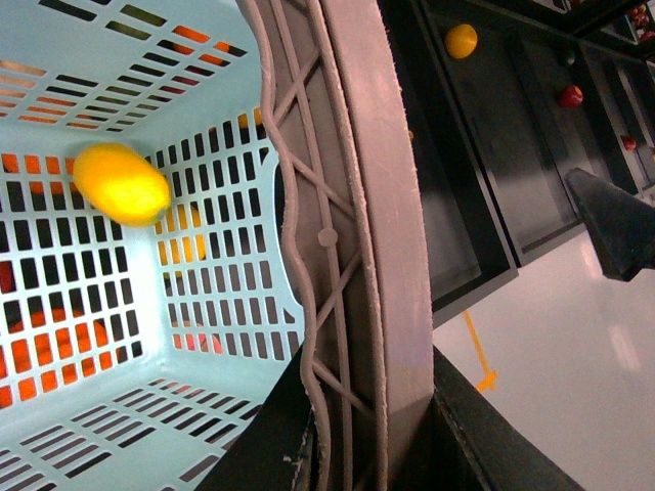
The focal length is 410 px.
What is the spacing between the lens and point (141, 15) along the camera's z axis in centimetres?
19.9

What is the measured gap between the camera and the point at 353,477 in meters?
0.07

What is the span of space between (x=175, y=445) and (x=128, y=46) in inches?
9.11

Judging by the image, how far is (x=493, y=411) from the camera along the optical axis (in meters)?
0.07

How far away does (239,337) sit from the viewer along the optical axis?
31.4cm

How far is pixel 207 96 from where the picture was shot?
0.931ft

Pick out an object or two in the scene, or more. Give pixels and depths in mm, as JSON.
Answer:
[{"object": "lemon", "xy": [122, 184], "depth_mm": 292}, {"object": "slotted basket wall", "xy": [225, 256], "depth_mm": 309}]

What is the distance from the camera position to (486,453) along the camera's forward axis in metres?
0.06

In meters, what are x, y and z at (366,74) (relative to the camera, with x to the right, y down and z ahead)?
(0.007, -0.030, 0.069)

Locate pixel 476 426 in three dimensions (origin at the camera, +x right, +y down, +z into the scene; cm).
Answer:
(2.4, 2.9, 6.6)

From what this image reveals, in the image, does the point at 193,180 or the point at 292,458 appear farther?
the point at 193,180

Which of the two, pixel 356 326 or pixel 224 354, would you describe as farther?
pixel 224 354

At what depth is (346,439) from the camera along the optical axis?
69mm

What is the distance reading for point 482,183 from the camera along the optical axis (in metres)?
0.83

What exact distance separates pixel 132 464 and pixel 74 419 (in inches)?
3.35

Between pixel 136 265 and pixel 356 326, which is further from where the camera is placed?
pixel 136 265

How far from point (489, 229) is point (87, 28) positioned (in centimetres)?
76.8

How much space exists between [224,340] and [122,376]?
95mm
